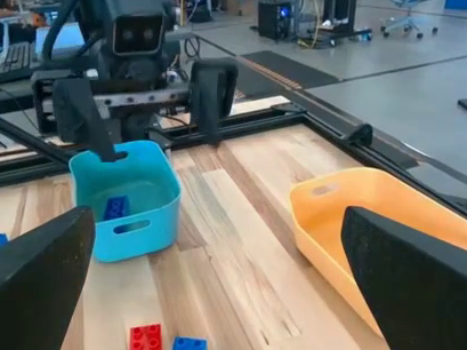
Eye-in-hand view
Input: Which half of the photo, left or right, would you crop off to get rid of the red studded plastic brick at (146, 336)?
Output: left
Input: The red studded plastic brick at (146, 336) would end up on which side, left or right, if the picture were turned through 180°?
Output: right
